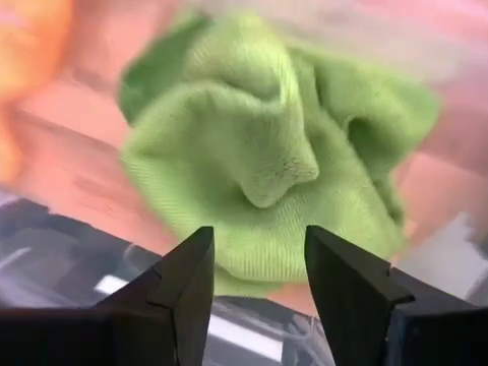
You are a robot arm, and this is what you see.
> Which way is the orange towel near (26, 42) from the fingertips, left or right, and how far? Answer in a sentence.
It's 18.8 centimeters left.
> Distance from the end of the fingers to the green microfiber towel near (278, 125), please. Answer in a sentence.
The fingertips are 4.3 centimeters from the green microfiber towel near (278, 125).
> Which way, up or down in its own camera frame, should the end effector shift to point directly at the orange towel near (26, 42)? Answer in a sentence.
Nudge it up.
